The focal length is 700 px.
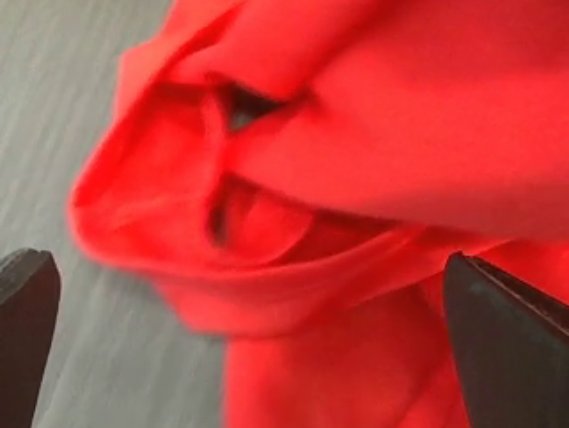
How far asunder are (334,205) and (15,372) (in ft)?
0.28

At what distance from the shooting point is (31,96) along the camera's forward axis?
25.0 centimetres

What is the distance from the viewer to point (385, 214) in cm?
17.1

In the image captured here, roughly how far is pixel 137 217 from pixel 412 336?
87 mm

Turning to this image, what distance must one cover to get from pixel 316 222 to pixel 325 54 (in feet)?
0.15

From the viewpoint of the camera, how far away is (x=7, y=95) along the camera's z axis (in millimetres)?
254

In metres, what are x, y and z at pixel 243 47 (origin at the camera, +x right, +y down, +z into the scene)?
(-0.011, -0.043, 0.179)

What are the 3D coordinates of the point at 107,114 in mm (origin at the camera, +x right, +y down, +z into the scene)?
(-61, -34, 238)

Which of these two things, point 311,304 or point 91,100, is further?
point 91,100

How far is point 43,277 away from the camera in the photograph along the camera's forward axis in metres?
0.14

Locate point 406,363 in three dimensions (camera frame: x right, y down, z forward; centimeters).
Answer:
(3.1, 3.7, 17.8)

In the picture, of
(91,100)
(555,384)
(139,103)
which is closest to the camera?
(555,384)

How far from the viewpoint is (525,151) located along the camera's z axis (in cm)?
14.7

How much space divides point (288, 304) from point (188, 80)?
2.78 inches

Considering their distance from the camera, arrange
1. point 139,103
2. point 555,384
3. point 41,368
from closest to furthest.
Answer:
point 555,384, point 41,368, point 139,103

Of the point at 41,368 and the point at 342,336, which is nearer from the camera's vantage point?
the point at 41,368

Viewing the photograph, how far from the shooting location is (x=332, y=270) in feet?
0.56

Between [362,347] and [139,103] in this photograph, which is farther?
[139,103]

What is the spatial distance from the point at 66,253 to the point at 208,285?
0.06 m

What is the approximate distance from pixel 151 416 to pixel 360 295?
7.1 cm

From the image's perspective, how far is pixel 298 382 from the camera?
18.2 centimetres

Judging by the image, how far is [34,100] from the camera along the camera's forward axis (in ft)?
0.82

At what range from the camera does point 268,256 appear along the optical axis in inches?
7.24
